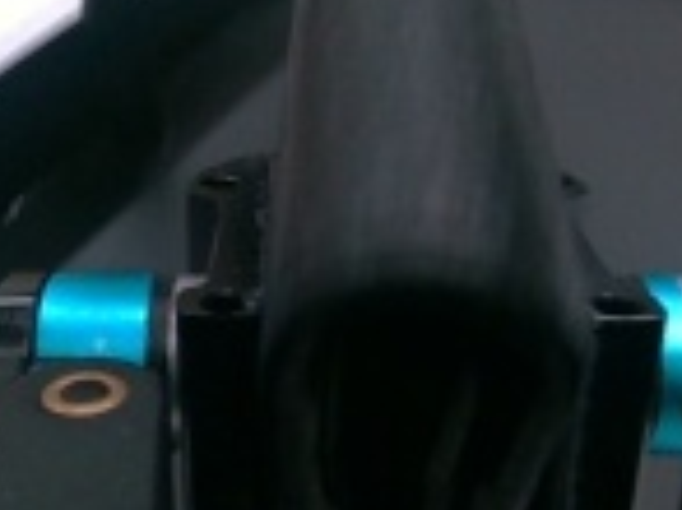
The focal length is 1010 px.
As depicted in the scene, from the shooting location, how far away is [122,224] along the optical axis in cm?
20.2

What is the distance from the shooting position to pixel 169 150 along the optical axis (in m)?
0.218

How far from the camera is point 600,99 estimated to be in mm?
225

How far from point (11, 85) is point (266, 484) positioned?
13.1 cm

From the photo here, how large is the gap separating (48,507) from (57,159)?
0.503ft

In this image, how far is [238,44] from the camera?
24.2 centimetres

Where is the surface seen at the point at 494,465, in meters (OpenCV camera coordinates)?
(0.011, 0.015, 0.072)

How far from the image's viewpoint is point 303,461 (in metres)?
0.072

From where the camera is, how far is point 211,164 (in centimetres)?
21.6

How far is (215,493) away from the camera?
0.084m

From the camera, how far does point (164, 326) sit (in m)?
0.086

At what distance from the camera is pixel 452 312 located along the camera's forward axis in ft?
0.206

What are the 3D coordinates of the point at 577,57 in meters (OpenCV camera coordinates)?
(0.055, -0.046, 0.237)

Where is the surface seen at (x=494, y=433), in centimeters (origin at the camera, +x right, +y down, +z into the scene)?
(1.0, 1.2, 7.0)

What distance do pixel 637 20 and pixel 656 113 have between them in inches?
1.40
